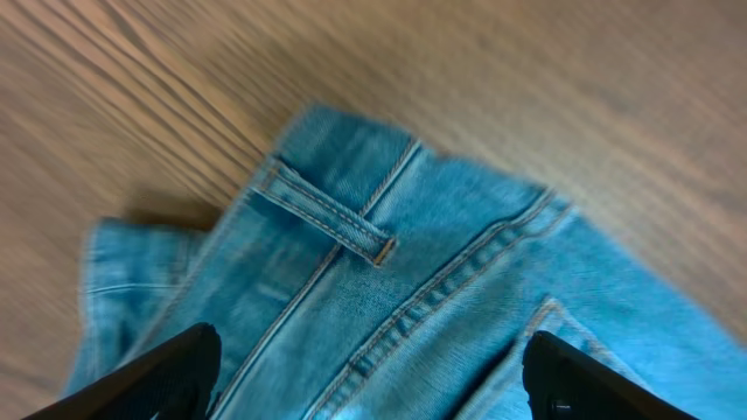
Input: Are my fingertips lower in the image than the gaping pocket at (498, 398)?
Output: No.
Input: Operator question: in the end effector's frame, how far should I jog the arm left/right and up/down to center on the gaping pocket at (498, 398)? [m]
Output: Go 0.06 m right and 0.09 m down.
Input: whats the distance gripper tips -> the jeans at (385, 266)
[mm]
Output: Something like 83 mm.
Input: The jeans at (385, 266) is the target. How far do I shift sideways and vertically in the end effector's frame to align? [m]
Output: It's 0.01 m right and 0.03 m down in the gripper's frame.
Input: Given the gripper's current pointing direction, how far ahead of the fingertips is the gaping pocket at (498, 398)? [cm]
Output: Around 5 cm forward.
